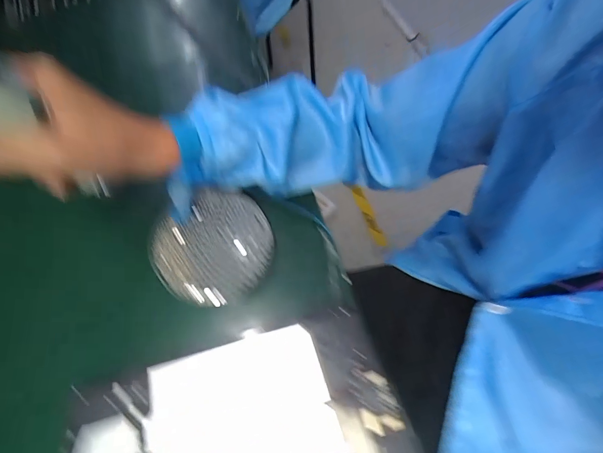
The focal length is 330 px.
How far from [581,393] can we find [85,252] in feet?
1.821

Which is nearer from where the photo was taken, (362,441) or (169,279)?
(362,441)

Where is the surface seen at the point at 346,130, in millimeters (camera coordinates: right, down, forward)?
(46, -98, 340)

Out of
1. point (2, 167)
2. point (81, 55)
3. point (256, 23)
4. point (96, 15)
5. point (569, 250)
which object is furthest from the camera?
point (256, 23)

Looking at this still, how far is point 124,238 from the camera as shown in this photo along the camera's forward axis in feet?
1.423

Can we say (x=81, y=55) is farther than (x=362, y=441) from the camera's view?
Yes

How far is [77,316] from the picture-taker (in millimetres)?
433

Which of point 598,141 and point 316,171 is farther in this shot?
point 316,171

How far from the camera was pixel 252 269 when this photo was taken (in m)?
0.327

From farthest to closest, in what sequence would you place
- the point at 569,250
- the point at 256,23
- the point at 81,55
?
the point at 256,23 → the point at 81,55 → the point at 569,250

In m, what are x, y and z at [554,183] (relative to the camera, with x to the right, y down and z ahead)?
(0.186, -0.031, 0.244)

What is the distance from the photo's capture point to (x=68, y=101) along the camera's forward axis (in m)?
0.231

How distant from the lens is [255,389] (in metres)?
0.269

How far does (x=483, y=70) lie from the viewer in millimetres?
277

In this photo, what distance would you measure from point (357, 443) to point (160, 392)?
157 mm

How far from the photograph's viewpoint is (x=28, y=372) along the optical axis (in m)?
0.407

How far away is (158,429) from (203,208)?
7.79 inches

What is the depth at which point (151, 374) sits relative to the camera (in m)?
0.268

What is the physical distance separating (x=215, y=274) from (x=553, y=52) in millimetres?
323

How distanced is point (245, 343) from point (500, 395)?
28.2 cm

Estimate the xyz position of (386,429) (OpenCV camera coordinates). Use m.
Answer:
(0.064, 0.152, 0.249)

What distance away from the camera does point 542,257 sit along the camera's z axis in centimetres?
26.2

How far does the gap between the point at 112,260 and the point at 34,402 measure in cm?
18.6
